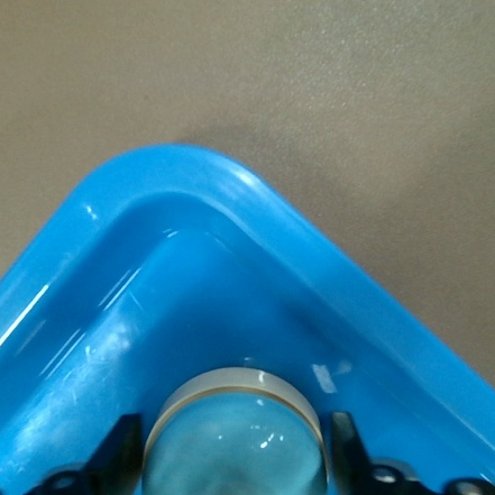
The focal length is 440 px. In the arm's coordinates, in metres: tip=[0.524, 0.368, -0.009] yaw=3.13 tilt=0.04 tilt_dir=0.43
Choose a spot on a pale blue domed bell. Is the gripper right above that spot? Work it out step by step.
Pale blue domed bell: at (236, 454)
Going straight down, the gripper lands at: (235, 429)
Offset right in the image ≈ 0.004 m
Offset up in the image ≈ 0.014 m (measured in the arm's xy plane; from this camera angle, the point appears below the landing spot)
Image right, in the arm's axes = (cos(yaw), sin(yaw)) = (cos(3.13), sin(3.13)) = (-1.000, 0.012)
Image up, in the arm's axes = (-sin(yaw), cos(yaw)) = (-0.012, -1.000)
Move = offset right × image right + offset up × image up = 0.004 × (-1.000, 0.012) + 0.014 × (-0.012, -1.000) = (-0.004, -0.014) m
Target = tip + move = (0.524, 0.368) + (-0.004, -0.014) = (0.520, 0.354) m
Length of the move = √((-0.004)² + (-0.014)²) = 0.015 m
Lined up (within 0.02 m)? 0.015 < 0.02, so yes
